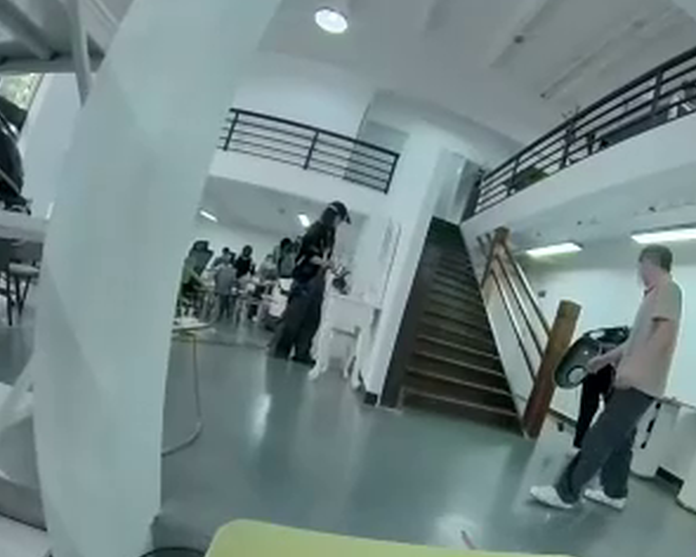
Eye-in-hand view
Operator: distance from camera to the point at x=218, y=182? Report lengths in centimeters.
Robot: 579.7 centimeters
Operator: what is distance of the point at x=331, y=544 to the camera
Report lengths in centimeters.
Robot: 40.7 centimeters
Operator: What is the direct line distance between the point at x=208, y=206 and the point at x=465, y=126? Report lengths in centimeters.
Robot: 409.6 centimeters
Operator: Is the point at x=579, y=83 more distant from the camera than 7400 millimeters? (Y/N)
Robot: N
